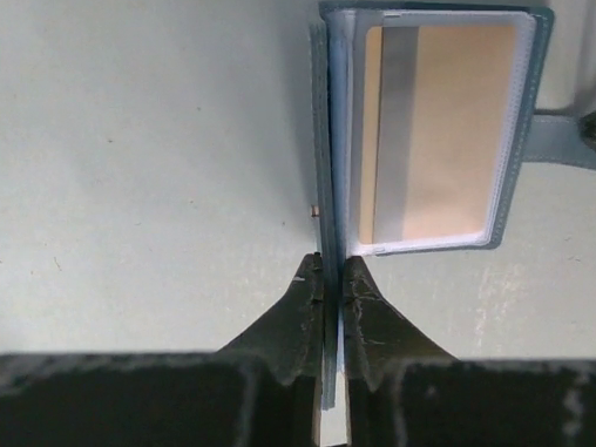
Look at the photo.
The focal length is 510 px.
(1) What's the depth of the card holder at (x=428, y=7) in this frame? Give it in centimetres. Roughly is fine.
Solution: 17 centimetres
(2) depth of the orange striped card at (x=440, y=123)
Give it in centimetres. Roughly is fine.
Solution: 19 centimetres
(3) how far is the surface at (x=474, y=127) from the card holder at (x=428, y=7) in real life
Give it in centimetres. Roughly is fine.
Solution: 5 centimetres
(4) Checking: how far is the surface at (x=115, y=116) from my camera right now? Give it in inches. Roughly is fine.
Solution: 7 inches
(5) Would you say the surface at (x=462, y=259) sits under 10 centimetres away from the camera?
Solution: nope
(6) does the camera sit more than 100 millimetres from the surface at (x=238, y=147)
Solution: yep
